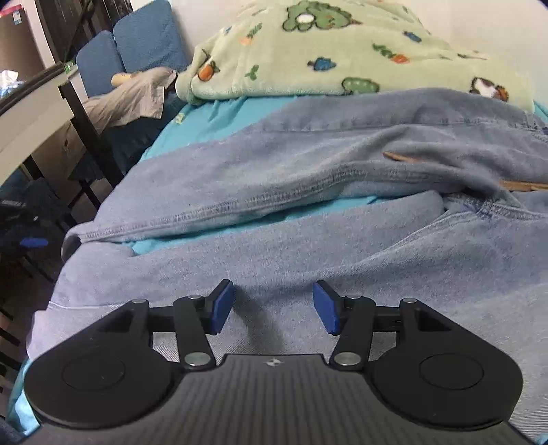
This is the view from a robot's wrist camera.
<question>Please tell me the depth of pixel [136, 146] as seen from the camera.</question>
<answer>89.2 cm</answer>
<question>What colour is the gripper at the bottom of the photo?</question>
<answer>Black</answer>
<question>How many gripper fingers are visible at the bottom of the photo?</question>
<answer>Two</answer>
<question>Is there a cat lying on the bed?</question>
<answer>No</answer>
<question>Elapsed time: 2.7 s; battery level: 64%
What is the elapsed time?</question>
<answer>The elapsed time is 2.7 s.</answer>
